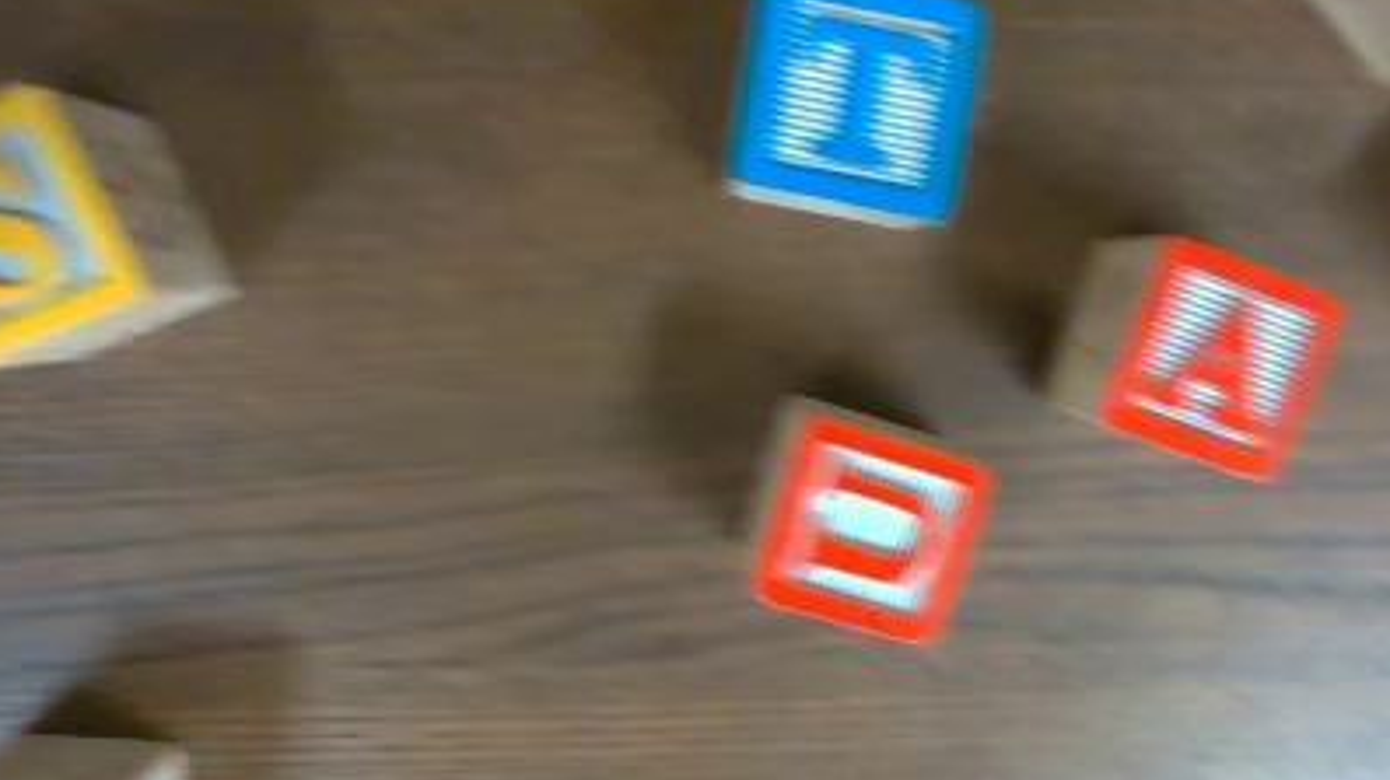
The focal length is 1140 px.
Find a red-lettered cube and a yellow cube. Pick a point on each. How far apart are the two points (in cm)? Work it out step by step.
Red-lettered cube: at (870, 494), depth ≈ 17.1 cm
Yellow cube: at (22, 215), depth ≈ 15.3 cm
Offset in the image plane ≈ 12.2 cm
Depth offset = 17.1 − 15.3 = 1.8 cm
Distance = √(offset in the image plane² + depth offset²) = √(12.2² + 1.8²) = 12.3 cm
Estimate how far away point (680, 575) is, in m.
0.203
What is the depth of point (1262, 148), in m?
0.195
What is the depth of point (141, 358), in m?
0.187
